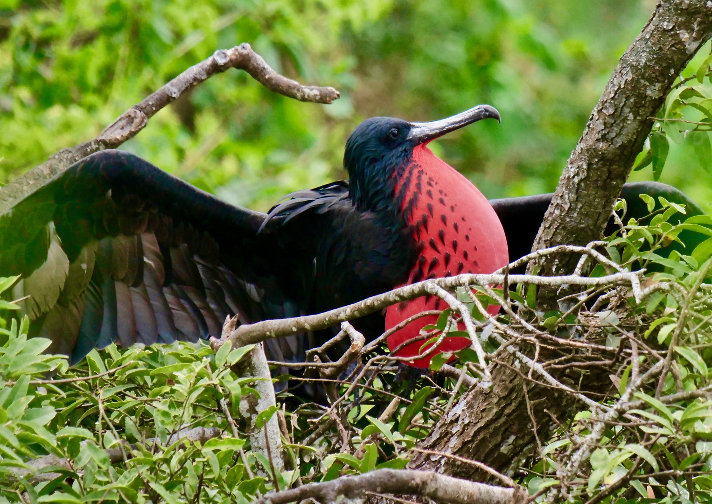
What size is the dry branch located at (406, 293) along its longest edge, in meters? 0.510 m.
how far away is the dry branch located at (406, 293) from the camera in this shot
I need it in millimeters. 1336 mm.
